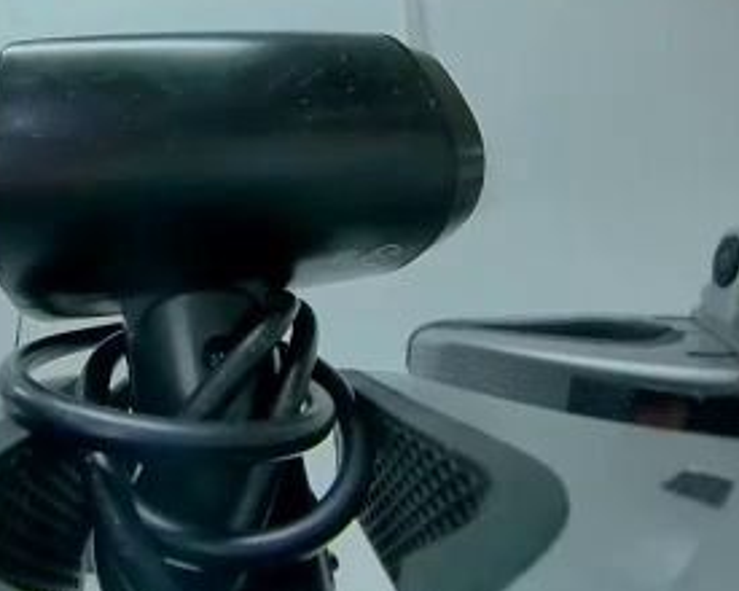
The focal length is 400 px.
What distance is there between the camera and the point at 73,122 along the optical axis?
64 millimetres

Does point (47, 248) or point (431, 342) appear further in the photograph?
point (431, 342)

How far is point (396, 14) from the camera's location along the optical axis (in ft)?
1.858

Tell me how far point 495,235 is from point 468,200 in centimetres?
51.0

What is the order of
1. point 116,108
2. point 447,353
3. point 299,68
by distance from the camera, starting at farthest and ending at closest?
point 447,353 → point 299,68 → point 116,108

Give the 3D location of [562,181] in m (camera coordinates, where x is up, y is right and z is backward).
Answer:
(0.154, 0.294, -0.604)

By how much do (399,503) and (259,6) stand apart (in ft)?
2.382

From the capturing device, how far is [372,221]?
10.5 cm

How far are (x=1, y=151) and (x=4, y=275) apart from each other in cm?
3.2

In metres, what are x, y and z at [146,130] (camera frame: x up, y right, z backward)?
(0.034, -0.046, -0.071)

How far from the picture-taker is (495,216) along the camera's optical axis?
60.0cm

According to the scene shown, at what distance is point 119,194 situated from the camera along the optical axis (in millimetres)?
70

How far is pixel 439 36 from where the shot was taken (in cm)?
57.5

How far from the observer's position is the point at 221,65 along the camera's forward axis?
0.081 m

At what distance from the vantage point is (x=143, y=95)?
0.072 metres

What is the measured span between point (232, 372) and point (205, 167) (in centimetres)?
4.5

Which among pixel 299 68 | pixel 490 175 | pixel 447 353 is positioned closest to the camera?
pixel 299 68

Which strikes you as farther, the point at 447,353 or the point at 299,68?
the point at 447,353

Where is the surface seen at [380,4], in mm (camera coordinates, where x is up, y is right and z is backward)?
(463, 47, -567)

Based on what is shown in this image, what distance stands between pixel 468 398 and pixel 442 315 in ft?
1.644

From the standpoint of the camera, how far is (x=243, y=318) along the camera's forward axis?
96 millimetres

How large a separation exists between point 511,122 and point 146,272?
628 mm
